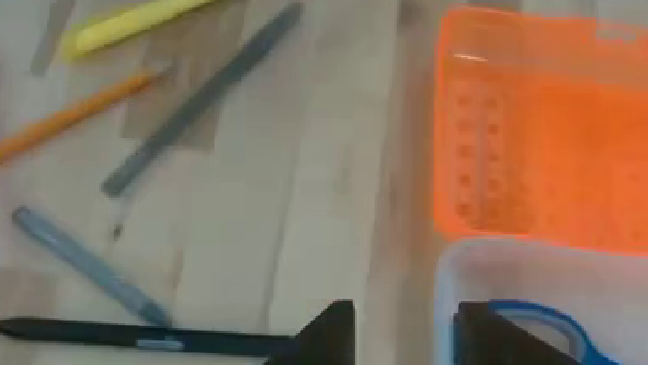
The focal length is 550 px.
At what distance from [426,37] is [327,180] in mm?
115

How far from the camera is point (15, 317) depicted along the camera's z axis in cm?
24.0

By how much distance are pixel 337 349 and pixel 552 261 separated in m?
0.202

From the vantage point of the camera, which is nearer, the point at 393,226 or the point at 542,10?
the point at 393,226

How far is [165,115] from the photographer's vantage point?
29.3 centimetres

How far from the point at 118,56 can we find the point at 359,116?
5.22 inches

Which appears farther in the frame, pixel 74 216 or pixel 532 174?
pixel 532 174

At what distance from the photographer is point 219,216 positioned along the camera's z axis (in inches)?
10.73

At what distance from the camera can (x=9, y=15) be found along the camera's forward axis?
1.010ft

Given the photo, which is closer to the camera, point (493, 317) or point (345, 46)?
point (493, 317)

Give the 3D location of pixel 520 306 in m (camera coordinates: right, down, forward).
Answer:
(0.094, 0.059, 0.252)

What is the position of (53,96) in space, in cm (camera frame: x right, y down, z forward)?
(-13.7, -4.3, 29.0)

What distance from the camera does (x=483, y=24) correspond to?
309 mm

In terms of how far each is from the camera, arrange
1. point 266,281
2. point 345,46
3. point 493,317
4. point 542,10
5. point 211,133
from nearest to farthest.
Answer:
point 493,317 < point 266,281 < point 211,133 < point 345,46 < point 542,10

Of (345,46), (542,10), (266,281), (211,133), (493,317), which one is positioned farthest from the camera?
(542,10)

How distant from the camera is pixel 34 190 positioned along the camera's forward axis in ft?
0.879

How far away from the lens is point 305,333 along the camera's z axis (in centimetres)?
8.7

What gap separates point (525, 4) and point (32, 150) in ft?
0.988

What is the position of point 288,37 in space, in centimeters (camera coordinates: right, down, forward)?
(-1.9, -8.2, 32.2)

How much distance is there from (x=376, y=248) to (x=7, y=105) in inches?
7.80

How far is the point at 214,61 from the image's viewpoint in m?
0.310

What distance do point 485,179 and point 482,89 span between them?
5.8cm

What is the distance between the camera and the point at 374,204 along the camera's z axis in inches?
11.19
